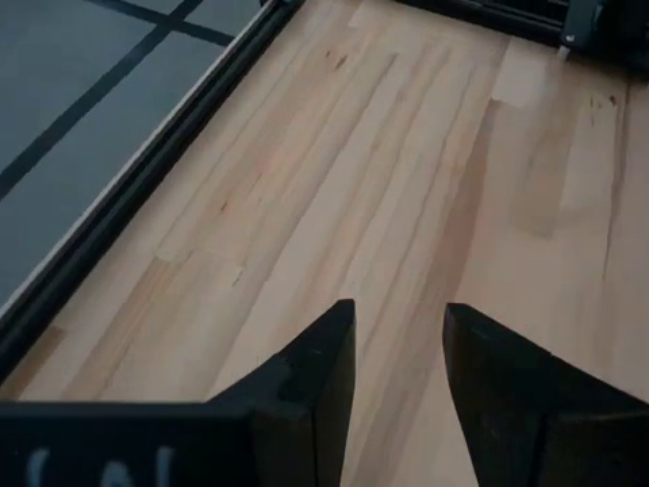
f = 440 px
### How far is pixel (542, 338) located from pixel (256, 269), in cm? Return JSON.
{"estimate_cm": 23.3}

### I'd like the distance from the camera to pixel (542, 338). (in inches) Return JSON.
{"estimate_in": 12.8}

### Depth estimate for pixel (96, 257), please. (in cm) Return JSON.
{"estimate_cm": 36.5}

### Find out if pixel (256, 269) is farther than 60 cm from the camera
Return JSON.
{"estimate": false}

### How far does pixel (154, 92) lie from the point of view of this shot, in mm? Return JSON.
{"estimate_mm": 1707}

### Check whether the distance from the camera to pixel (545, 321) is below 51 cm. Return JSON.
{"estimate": true}

